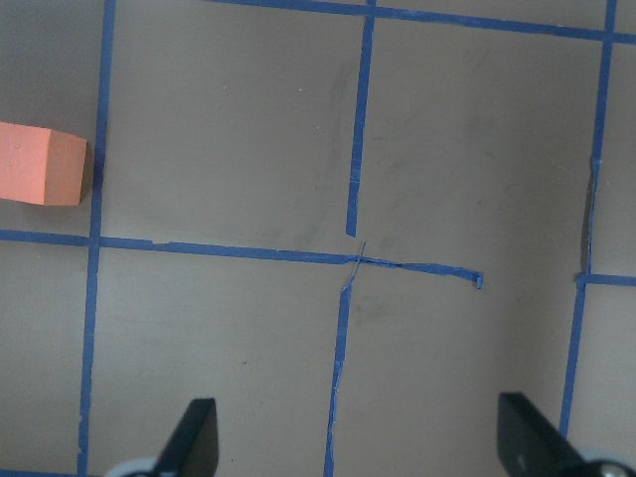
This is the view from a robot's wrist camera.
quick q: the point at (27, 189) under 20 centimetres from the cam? no
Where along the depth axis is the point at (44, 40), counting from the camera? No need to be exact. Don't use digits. forty-three centimetres
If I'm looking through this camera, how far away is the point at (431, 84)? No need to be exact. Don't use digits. forty-four centimetres
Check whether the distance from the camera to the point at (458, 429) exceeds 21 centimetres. yes
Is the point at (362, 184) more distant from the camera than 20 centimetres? yes
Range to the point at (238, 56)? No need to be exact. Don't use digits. forty-three centimetres
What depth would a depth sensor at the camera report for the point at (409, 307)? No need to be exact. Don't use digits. forty-six centimetres
